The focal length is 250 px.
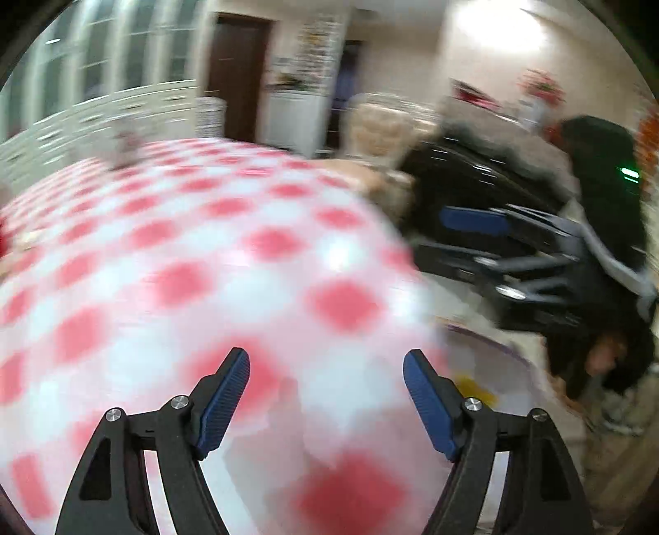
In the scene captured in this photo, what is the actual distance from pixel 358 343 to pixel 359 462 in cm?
9.2

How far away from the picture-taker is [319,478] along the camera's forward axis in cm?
11.5

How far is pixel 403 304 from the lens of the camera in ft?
0.77

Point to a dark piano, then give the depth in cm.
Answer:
(474, 161), 135.1 cm

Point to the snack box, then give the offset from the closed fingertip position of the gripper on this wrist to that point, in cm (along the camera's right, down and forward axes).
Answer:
[486, 362], offset (32.0, 12.2, 28.0)

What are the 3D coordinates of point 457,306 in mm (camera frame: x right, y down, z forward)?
(807, 144, 1394)

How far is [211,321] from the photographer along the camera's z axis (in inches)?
7.30

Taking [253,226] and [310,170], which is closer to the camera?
[253,226]

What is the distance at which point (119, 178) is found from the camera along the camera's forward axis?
1.274ft

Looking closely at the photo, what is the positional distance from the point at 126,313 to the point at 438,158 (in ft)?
6.12

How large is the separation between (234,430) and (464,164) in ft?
6.01

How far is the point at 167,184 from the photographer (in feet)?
1.22

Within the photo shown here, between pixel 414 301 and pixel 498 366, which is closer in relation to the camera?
pixel 414 301

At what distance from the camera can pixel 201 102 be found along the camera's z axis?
1651mm

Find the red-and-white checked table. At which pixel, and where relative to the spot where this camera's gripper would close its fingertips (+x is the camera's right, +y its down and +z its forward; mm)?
(185, 268), offset (-137, -50, 94)

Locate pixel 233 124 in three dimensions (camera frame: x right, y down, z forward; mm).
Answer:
(-1234, -2147, 2794)

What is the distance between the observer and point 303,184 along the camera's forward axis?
0.42 m

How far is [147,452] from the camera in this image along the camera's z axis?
10.0 cm

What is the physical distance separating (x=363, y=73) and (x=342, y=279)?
4.23 metres

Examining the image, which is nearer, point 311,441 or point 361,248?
point 311,441
